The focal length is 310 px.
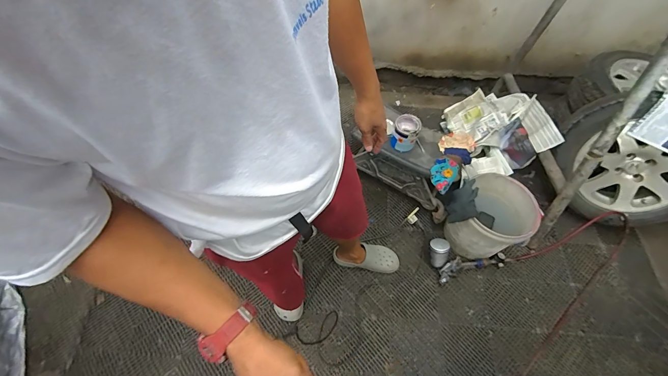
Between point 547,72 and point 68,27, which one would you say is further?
point 547,72

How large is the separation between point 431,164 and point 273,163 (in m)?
1.017

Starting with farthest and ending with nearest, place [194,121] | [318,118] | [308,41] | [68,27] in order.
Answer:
1. [318,118]
2. [308,41]
3. [194,121]
4. [68,27]

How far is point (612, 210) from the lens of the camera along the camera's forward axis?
1352mm

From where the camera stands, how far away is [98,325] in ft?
3.923

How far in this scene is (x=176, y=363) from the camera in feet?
3.799

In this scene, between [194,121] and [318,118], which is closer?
[194,121]

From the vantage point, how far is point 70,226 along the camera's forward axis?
0.292 meters

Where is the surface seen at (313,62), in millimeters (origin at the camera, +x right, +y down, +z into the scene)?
(-22, -131, 326)

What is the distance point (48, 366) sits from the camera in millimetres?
1123

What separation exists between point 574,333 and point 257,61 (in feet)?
5.176

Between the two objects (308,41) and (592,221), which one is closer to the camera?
(308,41)

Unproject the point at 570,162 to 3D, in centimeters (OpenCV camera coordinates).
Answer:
(100.9, -10.8, 132.4)

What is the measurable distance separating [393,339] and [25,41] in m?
1.319

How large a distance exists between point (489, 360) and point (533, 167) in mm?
1000

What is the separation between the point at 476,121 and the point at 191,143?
158.8cm

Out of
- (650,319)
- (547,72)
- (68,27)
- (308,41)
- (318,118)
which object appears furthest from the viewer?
(547,72)

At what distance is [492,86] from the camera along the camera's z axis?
1.968 m

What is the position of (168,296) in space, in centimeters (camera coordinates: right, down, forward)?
(-18.9, 12.3, 35.4)

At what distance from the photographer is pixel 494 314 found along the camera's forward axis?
4.194ft

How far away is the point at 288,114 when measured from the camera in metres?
0.331

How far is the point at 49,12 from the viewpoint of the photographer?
0.538 ft

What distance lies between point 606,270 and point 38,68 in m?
1.866
